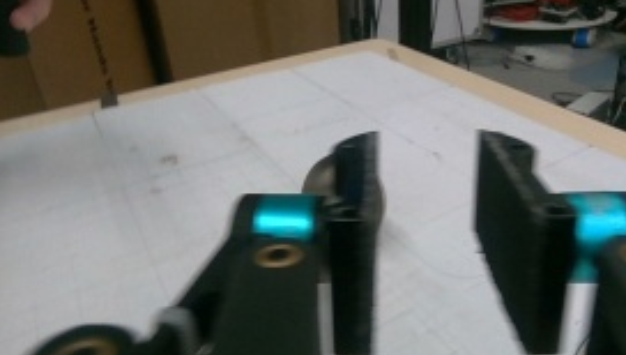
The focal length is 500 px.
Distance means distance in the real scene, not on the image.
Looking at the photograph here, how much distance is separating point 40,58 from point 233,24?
71.6 cm

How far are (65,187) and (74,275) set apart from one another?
134 mm

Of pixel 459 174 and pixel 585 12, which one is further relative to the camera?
pixel 585 12

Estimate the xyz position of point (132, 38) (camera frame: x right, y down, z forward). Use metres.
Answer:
(-0.615, -0.483, 1.797)

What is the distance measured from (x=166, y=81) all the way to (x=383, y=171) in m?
1.68

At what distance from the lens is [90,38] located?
163.0 cm

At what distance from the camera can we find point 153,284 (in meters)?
0.35

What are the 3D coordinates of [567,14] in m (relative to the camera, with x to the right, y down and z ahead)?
(1.534, -0.980, 2.808)

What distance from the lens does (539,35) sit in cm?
291.5

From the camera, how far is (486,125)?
1.636 ft

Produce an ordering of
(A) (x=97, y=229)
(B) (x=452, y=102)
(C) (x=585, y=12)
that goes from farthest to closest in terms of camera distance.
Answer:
(C) (x=585, y=12), (B) (x=452, y=102), (A) (x=97, y=229)

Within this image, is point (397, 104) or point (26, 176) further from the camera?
point (397, 104)

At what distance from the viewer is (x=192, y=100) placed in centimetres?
63.0

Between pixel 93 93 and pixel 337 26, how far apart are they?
41.94 inches

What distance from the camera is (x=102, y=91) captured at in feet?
5.61

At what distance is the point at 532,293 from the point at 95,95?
1.79 m

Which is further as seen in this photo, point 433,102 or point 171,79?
point 171,79

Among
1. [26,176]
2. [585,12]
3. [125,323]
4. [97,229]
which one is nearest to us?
[125,323]

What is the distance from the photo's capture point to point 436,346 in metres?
0.27

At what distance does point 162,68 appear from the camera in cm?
193.0

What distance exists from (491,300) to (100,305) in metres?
0.24

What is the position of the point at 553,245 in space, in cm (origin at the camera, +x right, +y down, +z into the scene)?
(3.5, 1.0, 6.9)

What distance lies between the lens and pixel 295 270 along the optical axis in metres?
0.07
